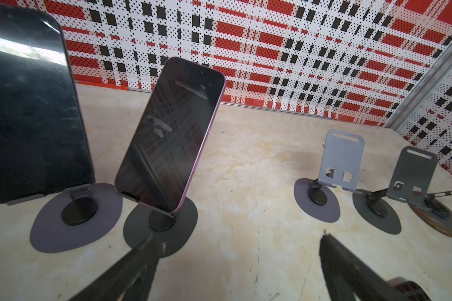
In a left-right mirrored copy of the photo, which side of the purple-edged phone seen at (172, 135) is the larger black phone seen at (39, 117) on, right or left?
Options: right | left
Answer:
right
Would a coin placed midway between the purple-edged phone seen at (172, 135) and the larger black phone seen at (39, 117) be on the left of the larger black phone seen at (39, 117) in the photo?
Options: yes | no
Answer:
no
